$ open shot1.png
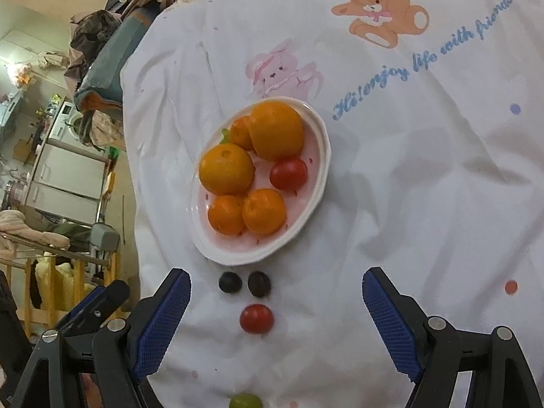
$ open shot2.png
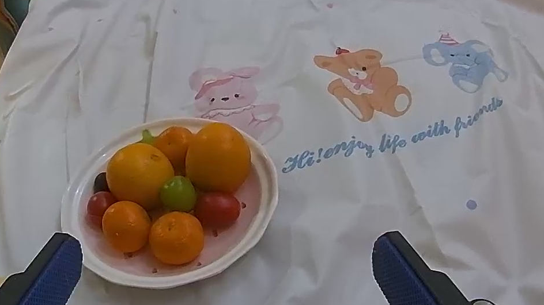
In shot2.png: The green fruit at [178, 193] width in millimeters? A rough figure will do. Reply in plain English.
Approximately 31 millimeters.
